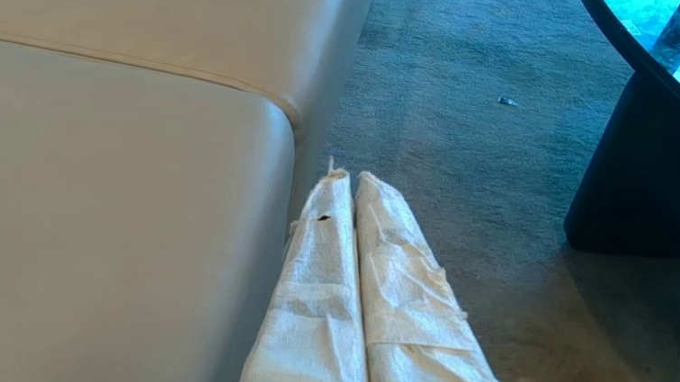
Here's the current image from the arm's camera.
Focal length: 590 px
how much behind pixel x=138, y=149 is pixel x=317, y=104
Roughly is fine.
13cm
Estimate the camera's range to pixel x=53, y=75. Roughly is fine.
46cm
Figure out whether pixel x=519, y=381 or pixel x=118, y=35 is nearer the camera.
pixel x=118, y=35
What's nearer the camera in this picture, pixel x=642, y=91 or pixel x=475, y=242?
pixel x=642, y=91
